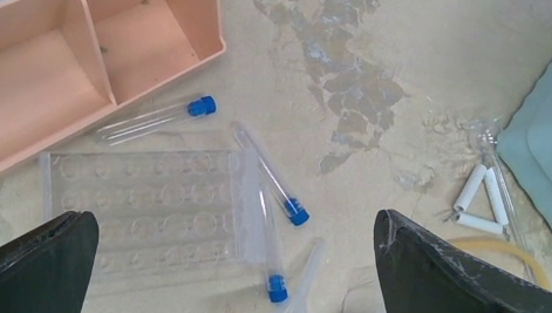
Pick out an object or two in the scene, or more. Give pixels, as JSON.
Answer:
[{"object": "clear tube rack", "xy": [142, 210]}, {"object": "wire triangle", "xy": [482, 197]}]

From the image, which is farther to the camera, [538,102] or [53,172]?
[538,102]

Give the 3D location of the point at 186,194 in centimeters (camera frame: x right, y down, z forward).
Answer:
(-6.1, 2.5, 34.3)

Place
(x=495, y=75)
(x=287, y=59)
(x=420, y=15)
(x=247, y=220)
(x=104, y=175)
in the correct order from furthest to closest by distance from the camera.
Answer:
(x=495, y=75), (x=420, y=15), (x=287, y=59), (x=247, y=220), (x=104, y=175)

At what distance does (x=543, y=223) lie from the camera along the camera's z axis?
51.4 centimetres

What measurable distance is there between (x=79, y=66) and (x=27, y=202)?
3.41 inches

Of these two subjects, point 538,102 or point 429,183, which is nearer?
point 429,183

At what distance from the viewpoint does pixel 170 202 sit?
0.337 m

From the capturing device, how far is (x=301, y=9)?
40.9cm

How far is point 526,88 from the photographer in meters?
0.530

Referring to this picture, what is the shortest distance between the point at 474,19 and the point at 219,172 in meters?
0.320

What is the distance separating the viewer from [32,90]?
27.9cm

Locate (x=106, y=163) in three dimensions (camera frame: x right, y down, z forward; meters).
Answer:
(-0.109, 0.004, 0.319)

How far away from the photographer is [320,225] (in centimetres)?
38.9

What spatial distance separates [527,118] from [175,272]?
0.352 m

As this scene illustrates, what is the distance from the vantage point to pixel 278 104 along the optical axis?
38.6cm

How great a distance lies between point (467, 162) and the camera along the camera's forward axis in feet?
1.555

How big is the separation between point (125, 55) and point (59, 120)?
0.072m
